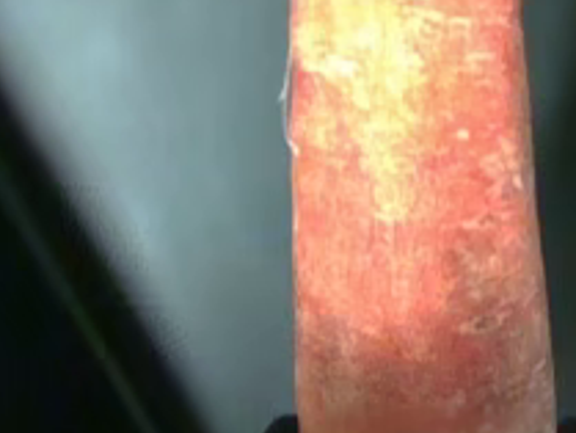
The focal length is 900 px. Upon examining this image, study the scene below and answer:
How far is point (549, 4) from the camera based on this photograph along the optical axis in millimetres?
170

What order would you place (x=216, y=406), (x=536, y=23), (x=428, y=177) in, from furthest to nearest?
(x=216, y=406) > (x=536, y=23) > (x=428, y=177)

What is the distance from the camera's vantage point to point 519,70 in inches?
3.40

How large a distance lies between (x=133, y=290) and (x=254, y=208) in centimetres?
3.0

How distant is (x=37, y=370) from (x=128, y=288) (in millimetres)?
23

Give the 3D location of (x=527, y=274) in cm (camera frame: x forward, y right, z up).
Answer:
(8.5, 2.3, -0.6)

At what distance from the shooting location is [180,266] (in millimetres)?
188

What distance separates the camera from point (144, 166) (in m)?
0.184

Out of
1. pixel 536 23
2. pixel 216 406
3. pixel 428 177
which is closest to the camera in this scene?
pixel 428 177

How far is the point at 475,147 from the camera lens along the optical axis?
0.082 m

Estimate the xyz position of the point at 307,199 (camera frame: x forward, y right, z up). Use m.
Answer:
(0.087, 0.002, 0.002)

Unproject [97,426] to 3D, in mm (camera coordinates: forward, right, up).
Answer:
(189, -37, -41)

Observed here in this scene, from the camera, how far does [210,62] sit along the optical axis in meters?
0.178

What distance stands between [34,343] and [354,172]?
0.120 metres

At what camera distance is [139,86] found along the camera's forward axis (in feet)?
0.592

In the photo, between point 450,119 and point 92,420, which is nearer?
point 450,119

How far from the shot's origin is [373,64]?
82mm

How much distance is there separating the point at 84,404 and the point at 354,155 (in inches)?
4.85

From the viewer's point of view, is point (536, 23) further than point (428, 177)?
Yes

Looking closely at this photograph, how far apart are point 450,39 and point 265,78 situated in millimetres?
99

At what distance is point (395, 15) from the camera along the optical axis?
8.2 centimetres

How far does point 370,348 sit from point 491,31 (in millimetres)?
32

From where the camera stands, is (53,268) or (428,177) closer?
(428,177)
